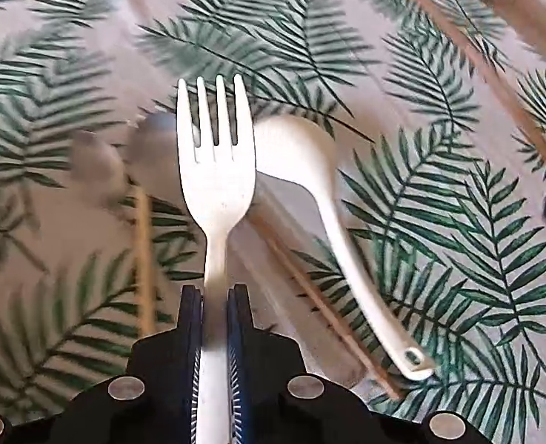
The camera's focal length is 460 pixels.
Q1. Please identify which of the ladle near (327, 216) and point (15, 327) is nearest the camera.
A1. Comparing the ladle near (327, 216) and point (15, 327), the smaller distance from the camera belongs to point (15, 327).

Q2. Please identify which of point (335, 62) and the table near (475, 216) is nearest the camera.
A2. Comparing point (335, 62) and the table near (475, 216), the smaller distance from the camera belongs to the table near (475, 216).

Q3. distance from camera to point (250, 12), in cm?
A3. Seen from the camera, point (250, 12) lies at a depth of 33.3 cm.

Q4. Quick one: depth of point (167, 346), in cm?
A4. Point (167, 346) lies at roughly 9.5 cm from the camera.

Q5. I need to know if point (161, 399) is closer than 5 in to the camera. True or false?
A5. true

